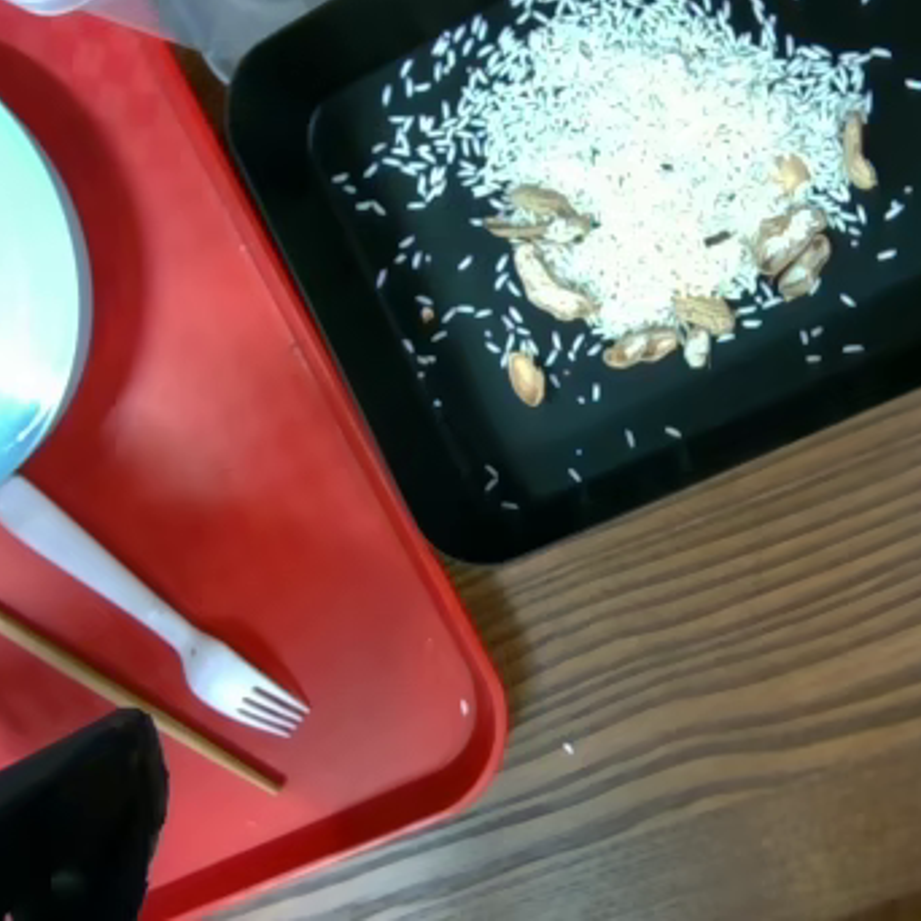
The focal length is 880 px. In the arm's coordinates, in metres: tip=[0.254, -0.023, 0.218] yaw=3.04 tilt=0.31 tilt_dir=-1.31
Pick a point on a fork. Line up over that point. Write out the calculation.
Fork: at (246, 696)
Spot straight below the gripper: (653, 445)
Error right in the image ≈ -0.162 m
Error up in the image ≈ -0.107 m
Image right, in the arm's axes = (cos(yaw), sin(yaw)) = (cos(3.04), sin(3.04)) = (-0.995, 0.101)
Image up, in the arm's axes = (-sin(yaw), cos(yaw)) = (-0.101, -0.995)
Move = error right · image right + error up · image up = -0.162 · (-0.995, 0.101) + (-0.107) · (-0.101, -0.995) = (0.172, 0.090) m
Target = tip + move = (0.254, -0.023) + (0.172, 0.090) = (0.426, 0.067) m
Length of the move = √(0.172² + 0.090²) = 0.194 m
Lined up before the move (within 0.02 m)? 0.194 ≥ 0.02, so no
